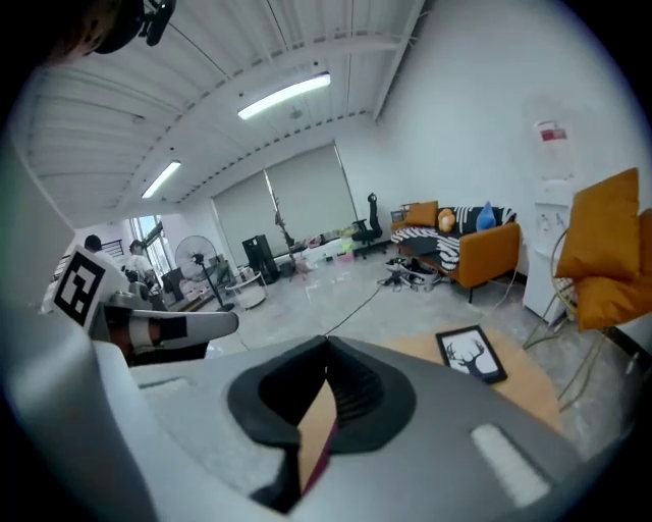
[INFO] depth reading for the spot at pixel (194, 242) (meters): 2.26
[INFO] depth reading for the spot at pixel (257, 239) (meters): 3.17
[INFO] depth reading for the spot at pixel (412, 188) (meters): 2.48
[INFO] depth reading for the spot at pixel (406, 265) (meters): 1.82
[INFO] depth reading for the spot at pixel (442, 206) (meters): 1.81
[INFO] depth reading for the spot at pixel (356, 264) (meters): 2.84
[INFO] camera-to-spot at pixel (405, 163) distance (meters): 2.32
